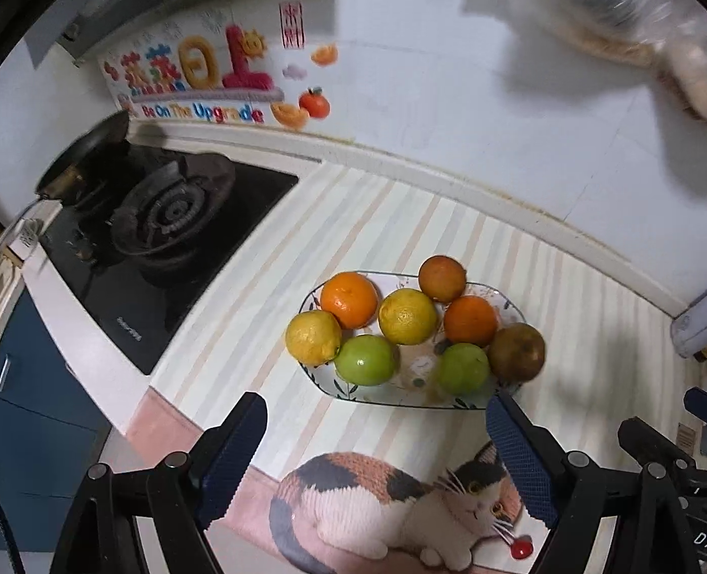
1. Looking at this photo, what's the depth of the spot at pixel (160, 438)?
About 304 mm.
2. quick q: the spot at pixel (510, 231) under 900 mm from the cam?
yes
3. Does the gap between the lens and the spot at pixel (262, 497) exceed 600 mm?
no
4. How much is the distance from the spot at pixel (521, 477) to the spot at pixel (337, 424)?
The distance is about 268 mm.
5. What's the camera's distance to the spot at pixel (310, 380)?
It's 343 mm away.
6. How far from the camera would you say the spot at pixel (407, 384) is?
327 mm from the camera.
